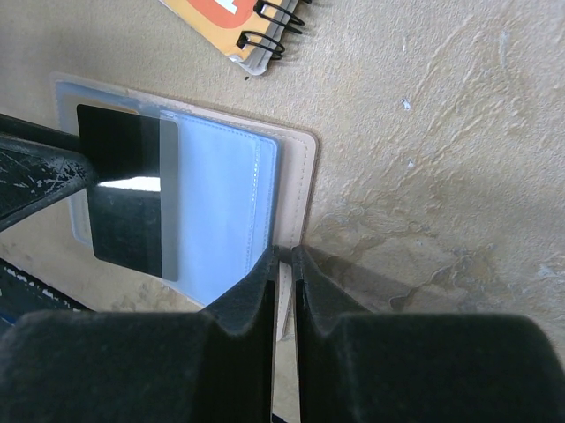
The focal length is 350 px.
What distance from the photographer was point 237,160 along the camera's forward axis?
14.7cm

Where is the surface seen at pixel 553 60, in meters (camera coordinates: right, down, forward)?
(0.072, -0.042, 0.093)

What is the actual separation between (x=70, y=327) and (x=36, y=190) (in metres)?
0.136

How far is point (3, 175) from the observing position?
131 mm

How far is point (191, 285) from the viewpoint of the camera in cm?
18.7

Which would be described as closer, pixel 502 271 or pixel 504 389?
pixel 504 389

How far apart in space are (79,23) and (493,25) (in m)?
0.181

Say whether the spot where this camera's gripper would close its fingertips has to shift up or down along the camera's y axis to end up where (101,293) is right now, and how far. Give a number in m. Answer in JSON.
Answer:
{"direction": "down", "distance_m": 0.039}

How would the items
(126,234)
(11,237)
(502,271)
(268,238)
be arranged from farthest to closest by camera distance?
(11,237), (126,234), (268,238), (502,271)

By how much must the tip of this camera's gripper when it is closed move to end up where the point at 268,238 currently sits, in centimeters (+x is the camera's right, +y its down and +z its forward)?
(-0.7, -0.6, 0.3)

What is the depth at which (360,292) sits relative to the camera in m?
0.144

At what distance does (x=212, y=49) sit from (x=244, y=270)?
9.7 centimetres

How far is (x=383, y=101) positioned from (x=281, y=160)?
45 mm

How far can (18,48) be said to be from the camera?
197 millimetres

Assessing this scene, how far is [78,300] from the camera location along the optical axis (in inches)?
10.40

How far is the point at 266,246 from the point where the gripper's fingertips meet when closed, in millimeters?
10

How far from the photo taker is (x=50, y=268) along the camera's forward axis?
26.7cm

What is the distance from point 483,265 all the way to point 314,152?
72 mm

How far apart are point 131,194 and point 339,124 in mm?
108

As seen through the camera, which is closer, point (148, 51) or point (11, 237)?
point (148, 51)

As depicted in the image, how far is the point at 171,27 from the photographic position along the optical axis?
0.145 metres

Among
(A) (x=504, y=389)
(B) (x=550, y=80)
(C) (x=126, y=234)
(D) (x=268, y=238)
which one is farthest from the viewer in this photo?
(C) (x=126, y=234)

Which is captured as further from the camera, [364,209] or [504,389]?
[364,209]

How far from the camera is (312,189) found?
139 millimetres

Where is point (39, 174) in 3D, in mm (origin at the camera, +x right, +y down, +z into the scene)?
(-101, -17, 140)

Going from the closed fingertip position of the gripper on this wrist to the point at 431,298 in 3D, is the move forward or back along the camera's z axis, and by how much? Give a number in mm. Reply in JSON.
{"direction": "back", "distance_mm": 19}

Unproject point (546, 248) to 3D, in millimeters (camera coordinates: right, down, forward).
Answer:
(81, 10, 108)
